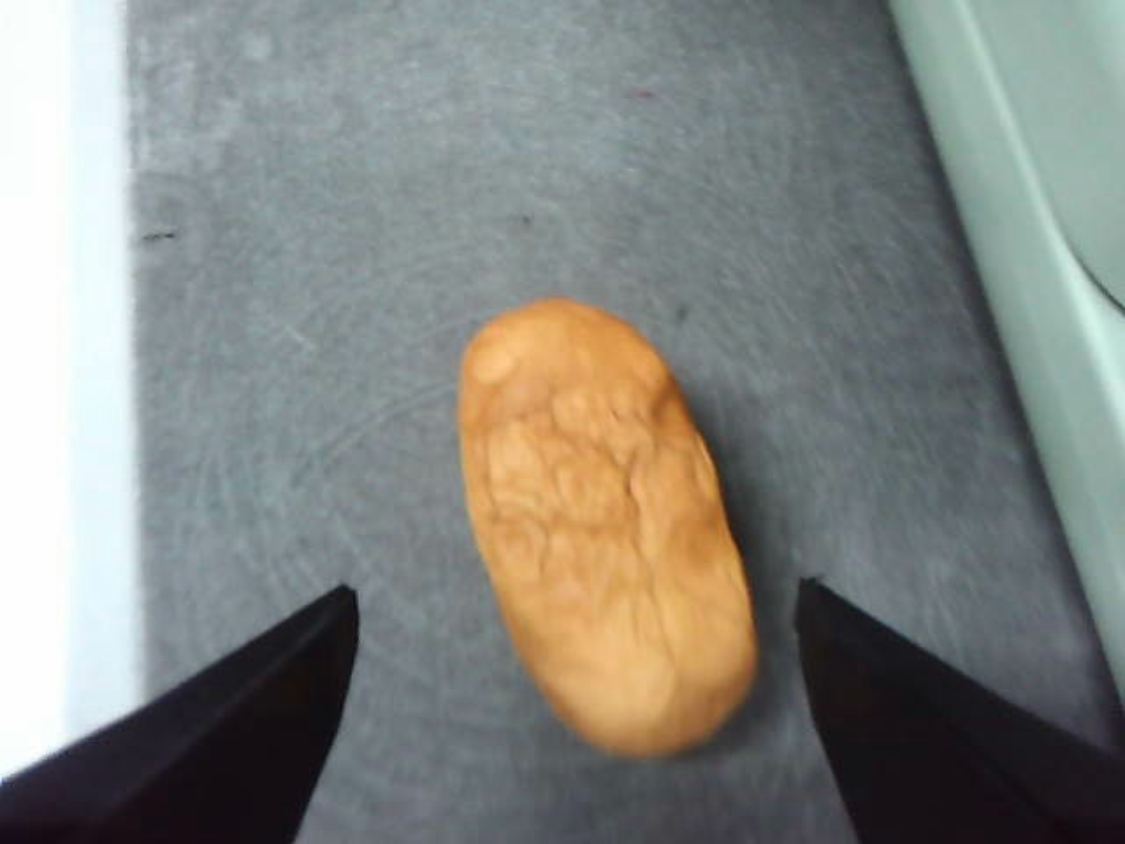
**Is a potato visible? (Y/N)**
Y

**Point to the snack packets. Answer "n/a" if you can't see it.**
n/a

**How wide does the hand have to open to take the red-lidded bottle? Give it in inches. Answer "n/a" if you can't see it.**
n/a

